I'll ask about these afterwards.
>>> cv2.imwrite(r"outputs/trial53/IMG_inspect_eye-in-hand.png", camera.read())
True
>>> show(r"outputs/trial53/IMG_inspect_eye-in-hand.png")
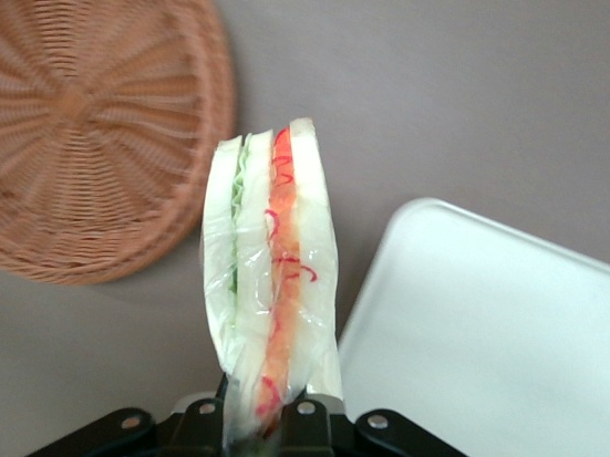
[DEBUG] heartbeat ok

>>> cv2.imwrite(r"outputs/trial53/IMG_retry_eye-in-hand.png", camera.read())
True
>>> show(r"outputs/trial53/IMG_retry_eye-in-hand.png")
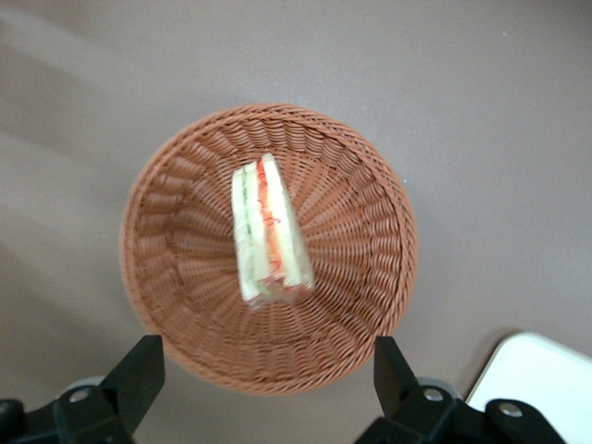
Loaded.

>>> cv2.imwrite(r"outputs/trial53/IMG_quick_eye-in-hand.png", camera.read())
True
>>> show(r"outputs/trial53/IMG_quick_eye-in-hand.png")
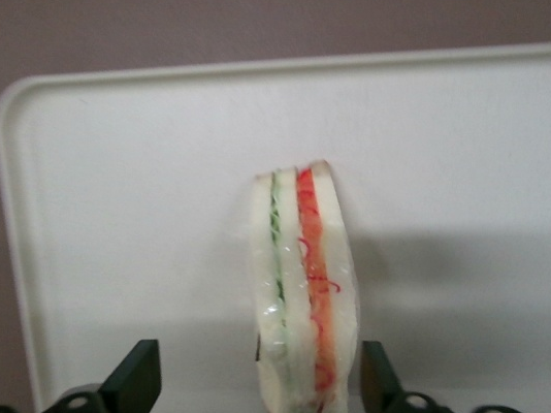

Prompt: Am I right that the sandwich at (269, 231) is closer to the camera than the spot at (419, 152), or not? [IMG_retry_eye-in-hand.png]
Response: yes

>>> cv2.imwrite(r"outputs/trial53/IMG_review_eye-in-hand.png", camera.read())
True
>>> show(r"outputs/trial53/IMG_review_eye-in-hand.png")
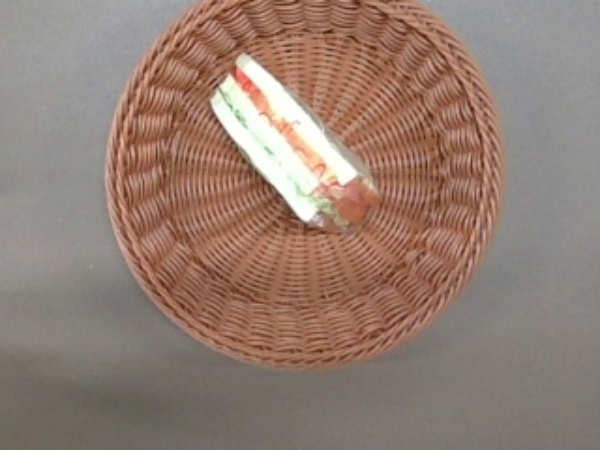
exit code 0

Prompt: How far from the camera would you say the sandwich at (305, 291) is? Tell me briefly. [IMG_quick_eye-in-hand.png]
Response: Estimated at 19.0 cm.

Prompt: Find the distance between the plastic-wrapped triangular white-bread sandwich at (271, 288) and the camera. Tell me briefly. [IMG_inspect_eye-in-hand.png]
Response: About 15.2 cm from the camera.

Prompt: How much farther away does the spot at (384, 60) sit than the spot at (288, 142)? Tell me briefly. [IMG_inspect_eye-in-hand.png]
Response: The gap is 15.9 cm.

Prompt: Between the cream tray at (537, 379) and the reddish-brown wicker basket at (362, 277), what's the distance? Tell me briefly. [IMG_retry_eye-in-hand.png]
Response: I'd say 25.1 cm.

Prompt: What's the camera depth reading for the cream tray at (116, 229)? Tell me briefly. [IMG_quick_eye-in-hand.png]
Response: Estimated at 26.6 cm.

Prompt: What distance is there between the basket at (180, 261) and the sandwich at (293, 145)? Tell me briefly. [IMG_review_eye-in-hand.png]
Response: They're about 15.2 cm apart.

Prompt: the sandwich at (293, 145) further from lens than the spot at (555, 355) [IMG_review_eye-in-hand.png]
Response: no

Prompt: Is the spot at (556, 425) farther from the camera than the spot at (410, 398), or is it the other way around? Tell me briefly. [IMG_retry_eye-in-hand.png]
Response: I think the spot at (556, 425).

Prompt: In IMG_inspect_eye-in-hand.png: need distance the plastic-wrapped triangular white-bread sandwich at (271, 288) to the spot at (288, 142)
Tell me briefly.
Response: 7.5 cm

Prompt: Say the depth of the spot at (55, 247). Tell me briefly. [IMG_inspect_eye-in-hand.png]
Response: It's roughly 37.2 cm from the lens.

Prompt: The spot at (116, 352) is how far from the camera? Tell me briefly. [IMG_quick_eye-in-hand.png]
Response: Maybe 27.6 cm.

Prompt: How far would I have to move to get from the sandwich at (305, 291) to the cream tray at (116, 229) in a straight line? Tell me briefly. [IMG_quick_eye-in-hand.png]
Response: I get 14.4 cm.

